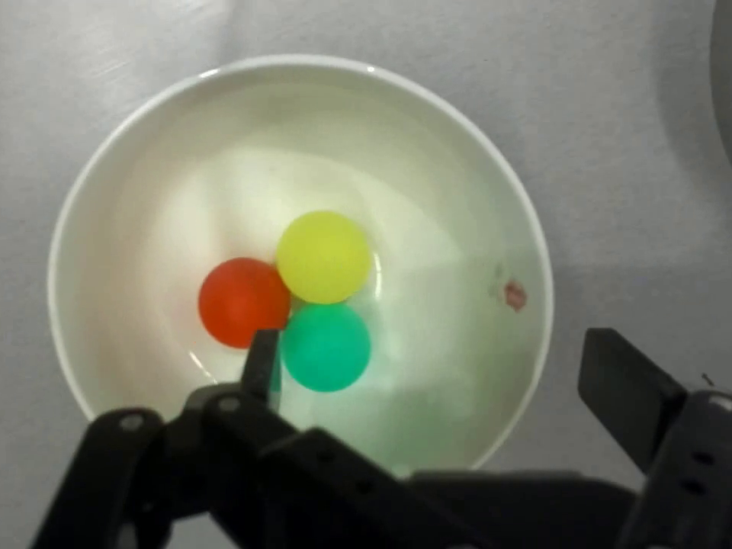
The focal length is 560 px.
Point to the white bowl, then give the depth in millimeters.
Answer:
(439,296), 254 millimeters

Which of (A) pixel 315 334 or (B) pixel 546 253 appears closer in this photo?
(B) pixel 546 253

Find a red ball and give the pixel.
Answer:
(243,303)

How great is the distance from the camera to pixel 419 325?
0.856 ft

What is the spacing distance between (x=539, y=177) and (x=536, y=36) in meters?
0.060

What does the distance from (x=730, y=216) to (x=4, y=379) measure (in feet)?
1.191

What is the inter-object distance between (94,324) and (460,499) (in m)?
0.172

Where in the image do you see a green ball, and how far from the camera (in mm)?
(326, 348), 237 mm

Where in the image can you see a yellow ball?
(324,257)

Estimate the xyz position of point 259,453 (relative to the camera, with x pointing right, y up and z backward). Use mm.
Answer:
(-18, -30, -94)

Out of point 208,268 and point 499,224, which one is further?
point 208,268

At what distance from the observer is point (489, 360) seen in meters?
0.231

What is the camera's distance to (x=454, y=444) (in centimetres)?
22.8

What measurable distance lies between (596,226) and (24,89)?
0.885 feet

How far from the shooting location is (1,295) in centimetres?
26.5

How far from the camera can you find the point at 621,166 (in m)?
0.263

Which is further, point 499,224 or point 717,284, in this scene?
point 717,284

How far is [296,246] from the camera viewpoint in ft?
0.745

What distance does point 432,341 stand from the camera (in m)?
0.259

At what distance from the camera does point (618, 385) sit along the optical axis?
144 millimetres

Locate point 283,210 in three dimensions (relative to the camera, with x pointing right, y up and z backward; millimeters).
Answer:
(-37, 29, -249)
